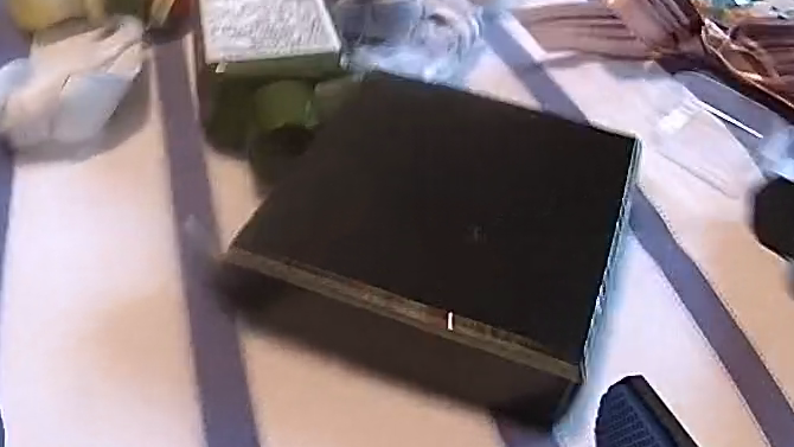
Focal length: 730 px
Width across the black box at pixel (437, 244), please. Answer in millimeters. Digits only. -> 68
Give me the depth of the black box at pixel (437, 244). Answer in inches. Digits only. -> 5.4
